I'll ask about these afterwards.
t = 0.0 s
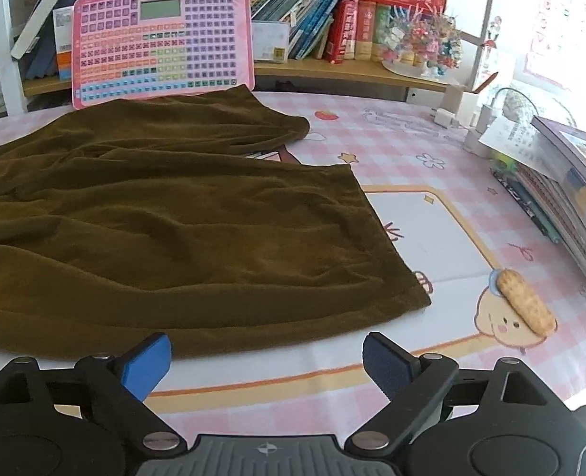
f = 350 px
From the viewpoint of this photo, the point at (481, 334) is 24.4 centimeters away.
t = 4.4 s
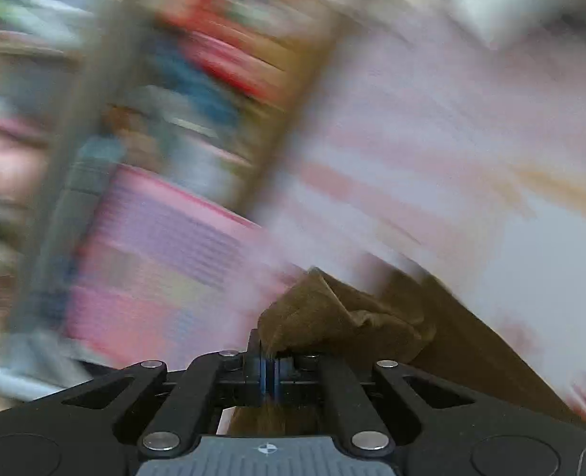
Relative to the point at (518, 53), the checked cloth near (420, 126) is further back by 8.0 centimeters.
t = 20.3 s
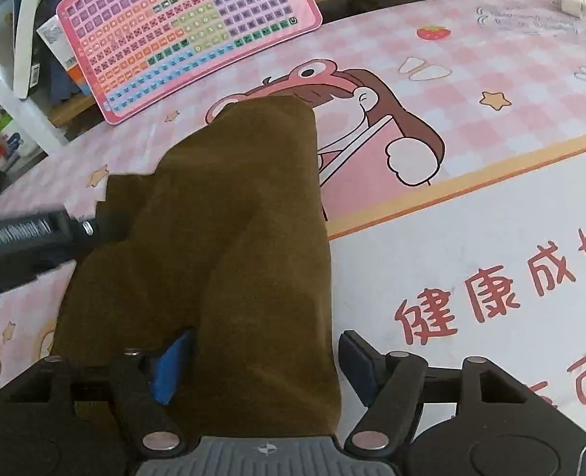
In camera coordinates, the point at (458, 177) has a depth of 19.9 centimeters.
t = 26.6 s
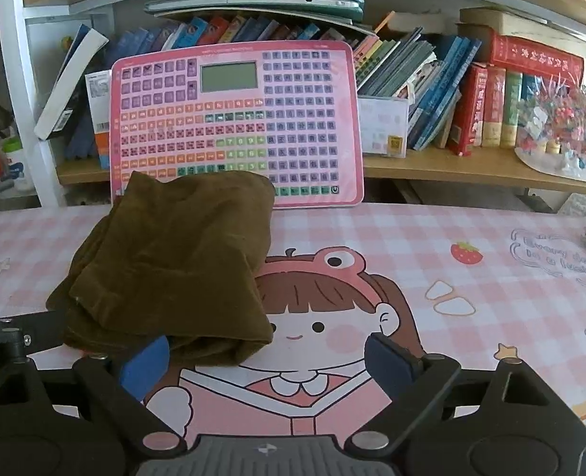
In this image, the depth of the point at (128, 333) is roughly 21.3 centimeters.
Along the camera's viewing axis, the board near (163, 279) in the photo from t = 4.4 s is 50.3 centimeters out.
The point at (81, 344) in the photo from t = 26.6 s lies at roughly 23.1 centimeters from the camera.
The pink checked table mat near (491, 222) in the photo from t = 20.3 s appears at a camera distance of 17.5 centimeters.
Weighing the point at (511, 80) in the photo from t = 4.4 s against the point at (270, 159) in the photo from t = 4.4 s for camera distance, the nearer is the point at (511, 80) in the photo from t = 4.4 s.
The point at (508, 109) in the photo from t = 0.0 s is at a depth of 48.4 centimeters.
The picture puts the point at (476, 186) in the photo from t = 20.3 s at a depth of 19.1 centimeters.
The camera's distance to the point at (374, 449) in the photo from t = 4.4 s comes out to 5.2 centimeters.
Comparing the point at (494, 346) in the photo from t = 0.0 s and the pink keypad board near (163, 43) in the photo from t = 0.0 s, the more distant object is the pink keypad board near (163, 43) in the photo from t = 0.0 s.
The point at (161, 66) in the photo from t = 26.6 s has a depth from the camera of 38.9 centimeters.
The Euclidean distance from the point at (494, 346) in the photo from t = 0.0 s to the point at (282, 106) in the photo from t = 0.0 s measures 44.8 centimeters.
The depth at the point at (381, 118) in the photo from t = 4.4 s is 36.0 centimeters.
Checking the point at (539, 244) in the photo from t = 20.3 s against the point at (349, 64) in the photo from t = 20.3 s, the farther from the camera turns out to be the point at (349, 64) in the photo from t = 20.3 s.
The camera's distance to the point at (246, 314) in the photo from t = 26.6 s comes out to 21.4 centimeters.
